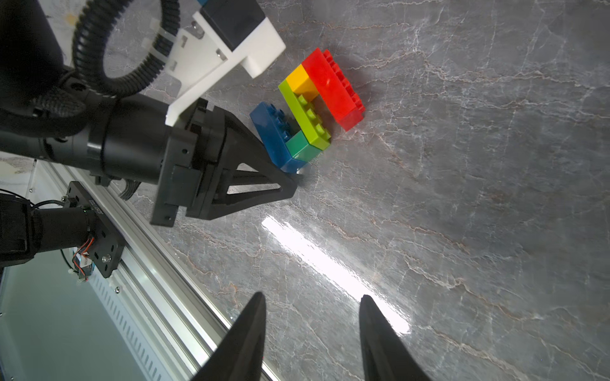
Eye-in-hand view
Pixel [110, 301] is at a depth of thirty-five centimetres.
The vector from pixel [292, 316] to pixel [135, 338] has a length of twenty-eight centimetres.
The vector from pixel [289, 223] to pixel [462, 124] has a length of seventeen centimetres.
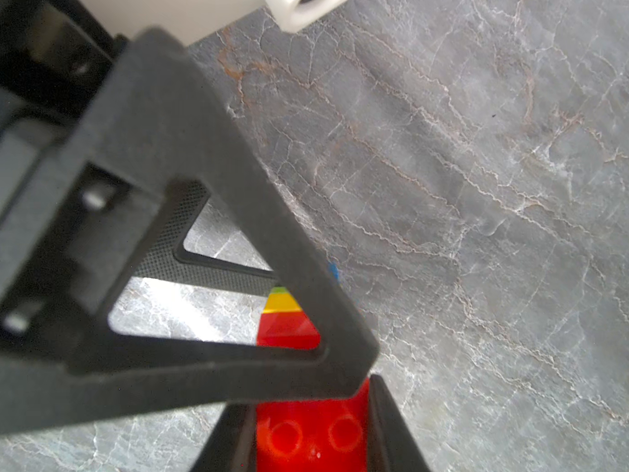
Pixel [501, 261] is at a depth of eighteen centimetres.
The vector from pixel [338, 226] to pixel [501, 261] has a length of ten centimetres.
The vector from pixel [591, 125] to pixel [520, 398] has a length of fifteen centimetres.
